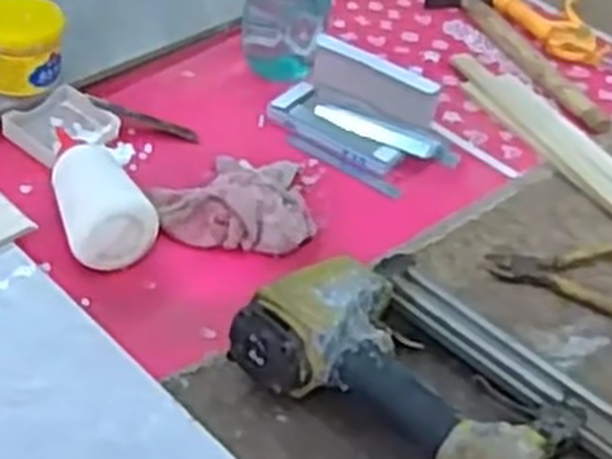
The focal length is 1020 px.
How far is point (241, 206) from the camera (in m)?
0.779
